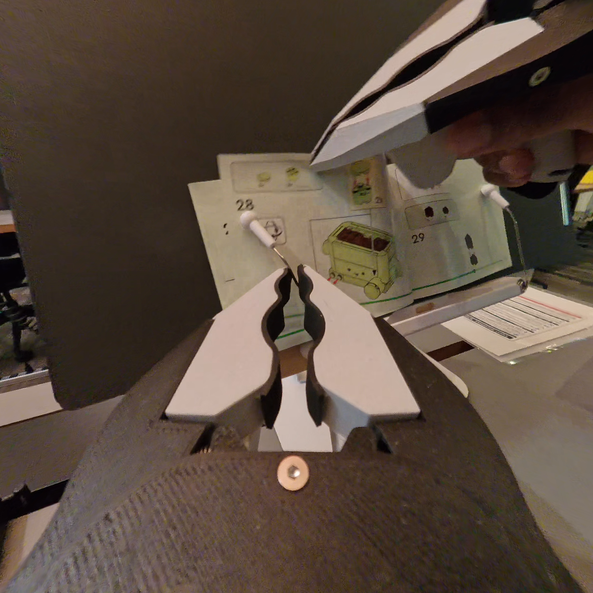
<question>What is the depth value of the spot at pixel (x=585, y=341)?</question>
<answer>Approx. 38.0 cm</answer>
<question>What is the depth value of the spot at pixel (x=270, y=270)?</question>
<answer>Approx. 15.4 cm</answer>
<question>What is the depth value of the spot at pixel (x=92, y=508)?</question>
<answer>Approx. 4.9 cm</answer>
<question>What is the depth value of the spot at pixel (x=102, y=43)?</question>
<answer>Approx. 12.9 cm</answer>
